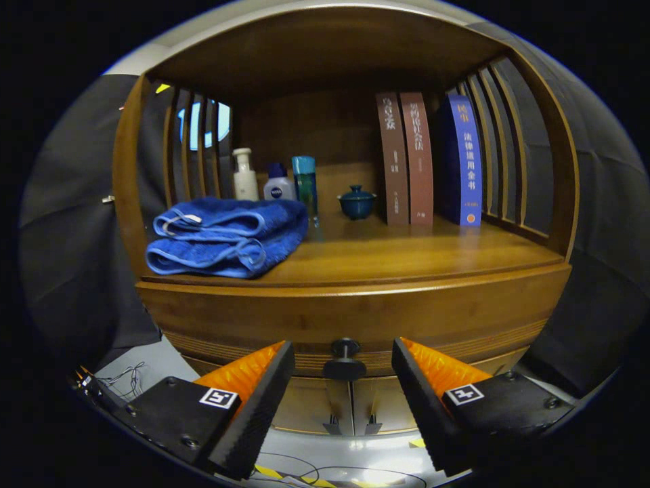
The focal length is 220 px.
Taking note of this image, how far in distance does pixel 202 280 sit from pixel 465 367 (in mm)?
229

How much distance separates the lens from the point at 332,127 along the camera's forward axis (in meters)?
0.445

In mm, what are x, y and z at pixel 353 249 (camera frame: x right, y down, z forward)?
(32, 6, 250)

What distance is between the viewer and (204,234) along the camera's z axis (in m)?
0.208

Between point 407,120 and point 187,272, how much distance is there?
393mm

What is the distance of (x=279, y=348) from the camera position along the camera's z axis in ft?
0.412

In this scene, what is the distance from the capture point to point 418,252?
21.9 centimetres

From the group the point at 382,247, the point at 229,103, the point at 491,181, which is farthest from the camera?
the point at 229,103

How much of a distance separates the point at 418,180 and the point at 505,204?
157 millimetres

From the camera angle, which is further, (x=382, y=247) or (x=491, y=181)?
(x=491, y=181)

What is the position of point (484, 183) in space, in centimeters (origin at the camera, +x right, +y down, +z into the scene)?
(28.7, -13.2, 31.4)

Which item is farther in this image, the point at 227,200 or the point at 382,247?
the point at 227,200

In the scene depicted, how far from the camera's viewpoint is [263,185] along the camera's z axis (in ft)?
1.637

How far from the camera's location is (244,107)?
44.4 centimetres

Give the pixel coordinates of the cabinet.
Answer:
(136, 203)

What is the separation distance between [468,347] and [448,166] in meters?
0.335

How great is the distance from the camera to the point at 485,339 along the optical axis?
16.7cm

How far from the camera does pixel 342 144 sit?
1.499 feet
